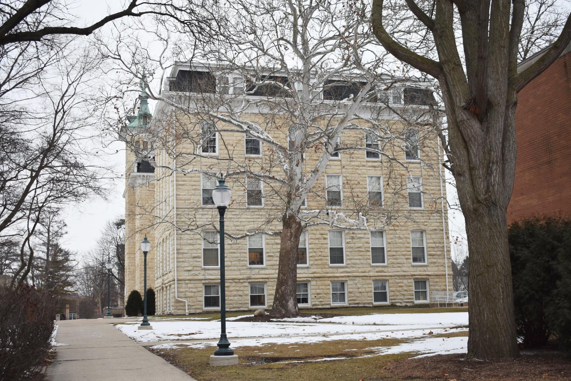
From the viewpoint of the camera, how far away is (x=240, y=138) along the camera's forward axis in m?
35.8

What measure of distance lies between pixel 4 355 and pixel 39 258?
3670 centimetres

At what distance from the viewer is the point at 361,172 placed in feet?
123

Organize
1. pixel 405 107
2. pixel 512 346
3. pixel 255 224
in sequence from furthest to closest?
pixel 255 224, pixel 405 107, pixel 512 346

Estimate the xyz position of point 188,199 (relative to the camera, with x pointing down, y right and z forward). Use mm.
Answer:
(509, -5635, 34438)

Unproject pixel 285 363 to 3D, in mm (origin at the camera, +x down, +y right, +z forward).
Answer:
(3008, 3, 10305)

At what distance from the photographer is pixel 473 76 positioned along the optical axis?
373 inches

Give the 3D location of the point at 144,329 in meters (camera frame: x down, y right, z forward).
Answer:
(4.70, -4.78, 20.06)

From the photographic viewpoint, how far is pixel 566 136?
15031 millimetres

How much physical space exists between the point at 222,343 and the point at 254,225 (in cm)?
2446

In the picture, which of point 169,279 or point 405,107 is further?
point 169,279

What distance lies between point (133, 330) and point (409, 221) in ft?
72.1

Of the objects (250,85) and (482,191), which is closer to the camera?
(482,191)

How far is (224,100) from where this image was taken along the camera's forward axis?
2173 cm

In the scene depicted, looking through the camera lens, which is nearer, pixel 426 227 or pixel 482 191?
pixel 482 191

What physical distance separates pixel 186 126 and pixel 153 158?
20.7 meters

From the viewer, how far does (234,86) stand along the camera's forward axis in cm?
2344

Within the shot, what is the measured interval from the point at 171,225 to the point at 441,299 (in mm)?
17249

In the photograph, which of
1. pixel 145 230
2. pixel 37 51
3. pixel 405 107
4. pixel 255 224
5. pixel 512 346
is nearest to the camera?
pixel 512 346

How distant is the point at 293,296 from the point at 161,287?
18.3m

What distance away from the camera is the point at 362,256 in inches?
1453

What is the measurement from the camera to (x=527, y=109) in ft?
53.8

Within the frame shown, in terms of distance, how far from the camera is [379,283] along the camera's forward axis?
37031 millimetres
